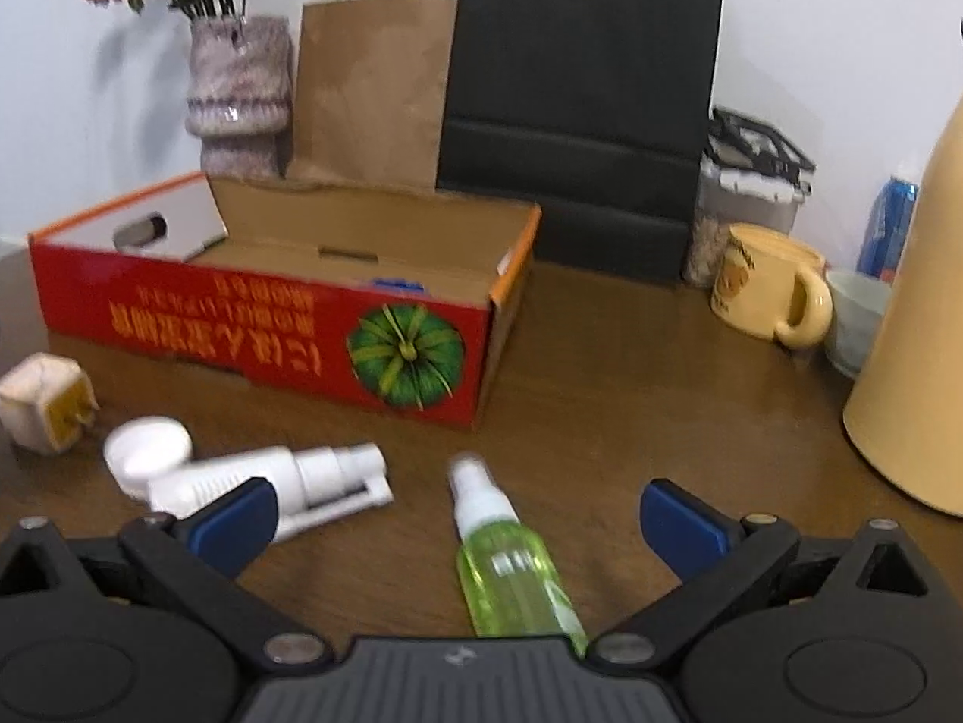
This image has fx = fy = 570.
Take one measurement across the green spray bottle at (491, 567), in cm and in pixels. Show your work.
Actual size ≈ 3.1 cm
Edge pixels: (460, 582), (544, 544)
Size in the image = sqrt((544 - 460)^2 + (582 - 544)^2) = 92 px
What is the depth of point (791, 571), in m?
0.077
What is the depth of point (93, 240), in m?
0.359
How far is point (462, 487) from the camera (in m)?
0.221
